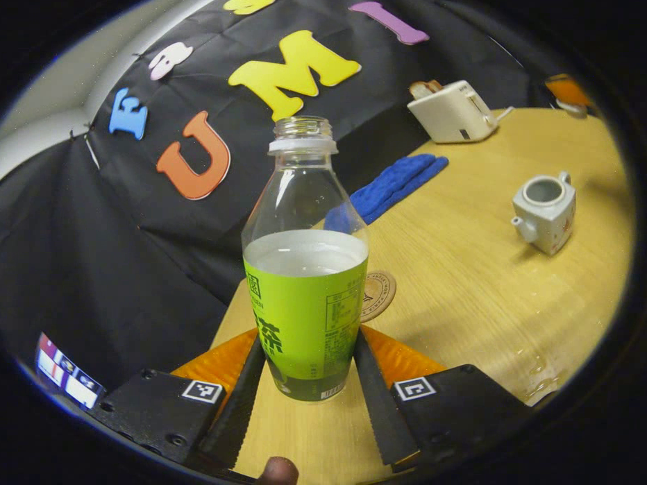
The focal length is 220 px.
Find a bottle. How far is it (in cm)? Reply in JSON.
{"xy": [305, 237], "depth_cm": 8.5}
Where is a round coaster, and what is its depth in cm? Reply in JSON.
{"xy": [379, 279], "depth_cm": 29.0}
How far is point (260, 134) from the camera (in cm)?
57.3
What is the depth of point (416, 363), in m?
0.08
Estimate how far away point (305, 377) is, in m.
0.10
